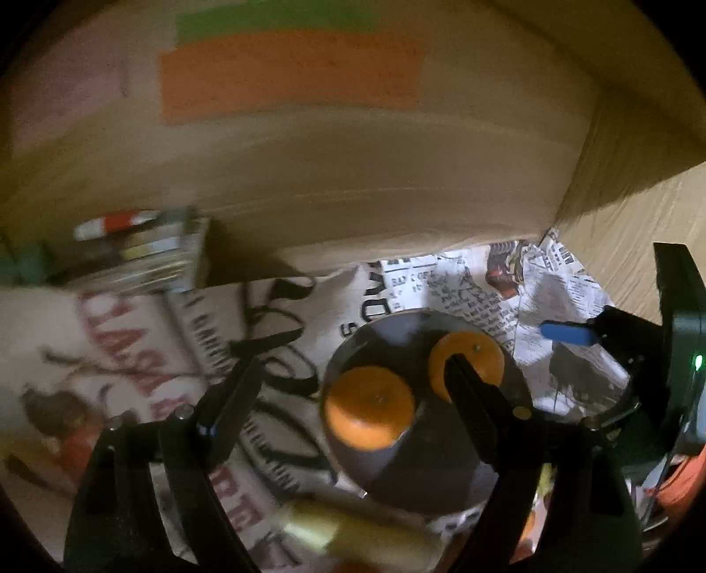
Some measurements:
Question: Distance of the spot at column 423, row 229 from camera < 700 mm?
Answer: Yes.

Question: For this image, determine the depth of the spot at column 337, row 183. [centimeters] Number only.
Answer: 22.3

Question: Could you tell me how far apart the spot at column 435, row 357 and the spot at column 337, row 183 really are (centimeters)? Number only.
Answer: 16.8

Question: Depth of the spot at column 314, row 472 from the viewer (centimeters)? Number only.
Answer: 17.0

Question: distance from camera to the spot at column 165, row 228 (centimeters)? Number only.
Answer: 16.4

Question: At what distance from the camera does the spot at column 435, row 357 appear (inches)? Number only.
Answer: 8.2

